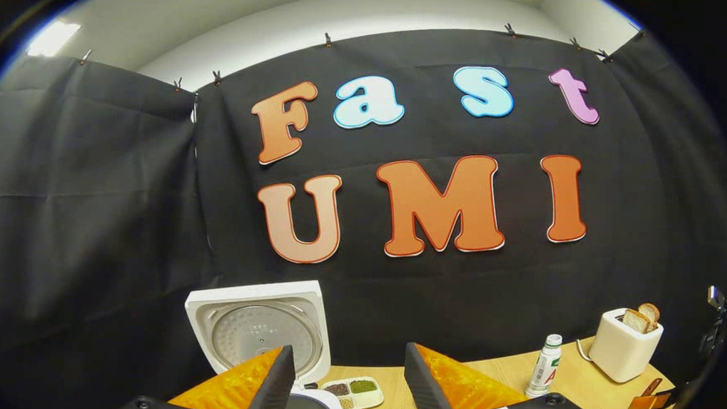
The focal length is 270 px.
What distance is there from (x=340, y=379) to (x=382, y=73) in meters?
1.11

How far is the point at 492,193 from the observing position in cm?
69.1

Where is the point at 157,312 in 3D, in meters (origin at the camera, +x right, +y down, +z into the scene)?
(-0.657, 0.364, 0.595)

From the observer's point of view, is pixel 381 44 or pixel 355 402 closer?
pixel 355 402

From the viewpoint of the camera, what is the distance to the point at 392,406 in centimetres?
44.8

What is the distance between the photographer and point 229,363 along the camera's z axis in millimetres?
367

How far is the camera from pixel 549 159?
25.32 inches

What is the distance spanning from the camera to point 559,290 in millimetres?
590

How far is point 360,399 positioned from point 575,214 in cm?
81.8

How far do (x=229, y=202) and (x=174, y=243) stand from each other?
10.84 inches

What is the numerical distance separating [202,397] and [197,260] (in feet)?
3.18

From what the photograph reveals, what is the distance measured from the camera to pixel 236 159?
3.080 feet

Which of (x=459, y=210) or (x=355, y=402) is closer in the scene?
(x=355, y=402)

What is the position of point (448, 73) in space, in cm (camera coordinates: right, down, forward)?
(28.1, -49.7, 75.6)

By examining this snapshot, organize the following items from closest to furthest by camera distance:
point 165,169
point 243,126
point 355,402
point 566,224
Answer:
point 355,402, point 566,224, point 165,169, point 243,126

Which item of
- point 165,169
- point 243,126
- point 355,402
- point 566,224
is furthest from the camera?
point 243,126

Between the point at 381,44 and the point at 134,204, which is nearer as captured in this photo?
the point at 134,204

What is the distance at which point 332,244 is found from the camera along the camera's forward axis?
81.0 centimetres

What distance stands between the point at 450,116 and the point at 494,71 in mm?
277

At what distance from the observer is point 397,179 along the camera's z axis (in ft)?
2.51

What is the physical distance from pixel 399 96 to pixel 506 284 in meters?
0.71

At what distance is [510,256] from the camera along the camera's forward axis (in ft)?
2.17

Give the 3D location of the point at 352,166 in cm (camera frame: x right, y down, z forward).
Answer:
(-3.2, -13.3, 80.9)
